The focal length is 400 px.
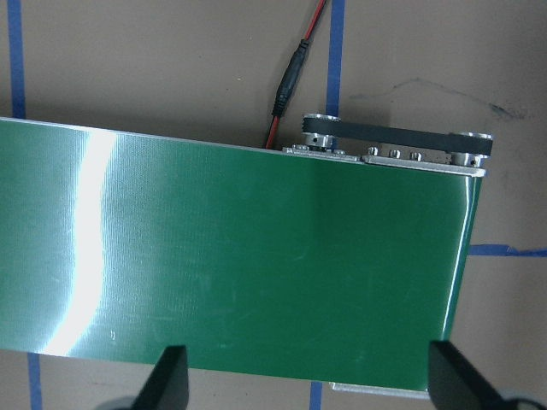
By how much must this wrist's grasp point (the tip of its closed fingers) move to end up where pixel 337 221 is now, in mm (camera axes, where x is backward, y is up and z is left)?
(-95, 48, -27)

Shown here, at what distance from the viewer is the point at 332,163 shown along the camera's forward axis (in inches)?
9.74

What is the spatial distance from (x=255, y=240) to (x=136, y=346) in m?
0.107

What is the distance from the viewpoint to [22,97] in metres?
0.303

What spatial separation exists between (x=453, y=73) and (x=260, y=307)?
0.763 feet

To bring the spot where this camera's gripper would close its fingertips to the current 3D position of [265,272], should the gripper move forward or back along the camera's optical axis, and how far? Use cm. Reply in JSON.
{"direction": "forward", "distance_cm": 9.9}

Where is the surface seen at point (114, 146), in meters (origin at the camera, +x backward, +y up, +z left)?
(-0.244, 0.035, 0.101)

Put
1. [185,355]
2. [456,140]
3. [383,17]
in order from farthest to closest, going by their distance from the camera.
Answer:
[383,17], [456,140], [185,355]

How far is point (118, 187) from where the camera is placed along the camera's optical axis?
24.8 cm

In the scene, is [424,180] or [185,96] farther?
[185,96]

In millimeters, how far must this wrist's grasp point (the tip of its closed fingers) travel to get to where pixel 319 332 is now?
110

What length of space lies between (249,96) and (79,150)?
5.09 inches

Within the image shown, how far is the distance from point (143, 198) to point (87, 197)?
0.035 metres

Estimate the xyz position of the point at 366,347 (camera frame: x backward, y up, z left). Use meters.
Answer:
(-0.268, -0.098, -0.059)

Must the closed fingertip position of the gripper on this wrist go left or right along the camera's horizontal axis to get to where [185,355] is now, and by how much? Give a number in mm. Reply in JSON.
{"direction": "left", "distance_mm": 44}

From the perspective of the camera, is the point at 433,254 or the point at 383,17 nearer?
the point at 433,254

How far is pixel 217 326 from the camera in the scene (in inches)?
10.34

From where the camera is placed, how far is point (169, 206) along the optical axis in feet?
0.821

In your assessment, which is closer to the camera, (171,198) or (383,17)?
(171,198)

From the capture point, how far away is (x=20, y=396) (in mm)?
343

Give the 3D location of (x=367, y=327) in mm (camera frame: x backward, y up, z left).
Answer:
(-266, -84, -59)

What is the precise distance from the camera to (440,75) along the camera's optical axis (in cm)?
31.0

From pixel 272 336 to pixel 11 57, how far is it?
28.5cm

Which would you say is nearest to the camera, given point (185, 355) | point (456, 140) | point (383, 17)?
point (185, 355)

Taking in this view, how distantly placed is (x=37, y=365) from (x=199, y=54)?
0.297 metres

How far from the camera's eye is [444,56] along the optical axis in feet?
1.010

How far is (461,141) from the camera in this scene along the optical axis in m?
0.248
